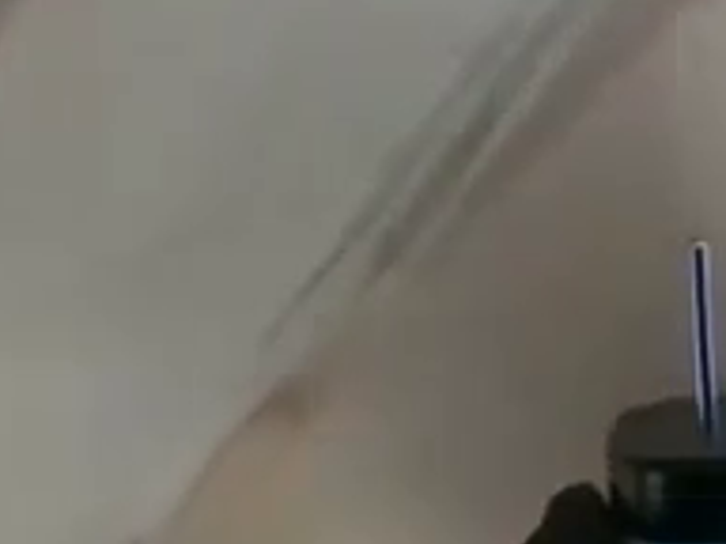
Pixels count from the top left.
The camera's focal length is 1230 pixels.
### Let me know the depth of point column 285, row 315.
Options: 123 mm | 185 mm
123 mm

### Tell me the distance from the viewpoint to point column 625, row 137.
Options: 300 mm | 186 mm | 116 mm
116 mm

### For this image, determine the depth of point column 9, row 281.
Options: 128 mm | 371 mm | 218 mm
128 mm

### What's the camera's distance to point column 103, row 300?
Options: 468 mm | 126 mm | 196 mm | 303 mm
126 mm

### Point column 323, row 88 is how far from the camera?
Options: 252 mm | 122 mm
122 mm

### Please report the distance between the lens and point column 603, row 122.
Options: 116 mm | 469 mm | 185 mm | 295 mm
116 mm

